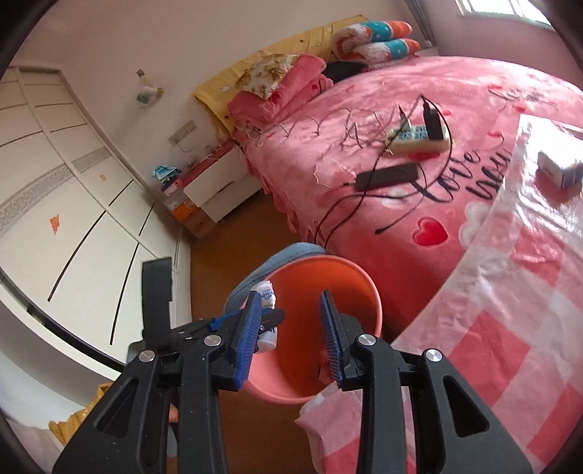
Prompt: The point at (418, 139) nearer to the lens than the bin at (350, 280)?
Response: No.

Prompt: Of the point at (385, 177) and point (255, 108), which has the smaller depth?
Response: The point at (385, 177), I think.

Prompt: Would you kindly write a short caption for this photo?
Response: A robot gripper holds a small item over a container beside a bed in a bedroom.

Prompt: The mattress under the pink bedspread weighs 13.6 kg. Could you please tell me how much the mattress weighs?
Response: The mattress weighs 13.6 kg.

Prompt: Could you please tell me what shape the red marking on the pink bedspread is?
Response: A heart

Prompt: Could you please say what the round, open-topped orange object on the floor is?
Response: It is an orange plastic bucket or bin.

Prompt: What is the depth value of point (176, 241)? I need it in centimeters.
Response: That's 168.5 cm.

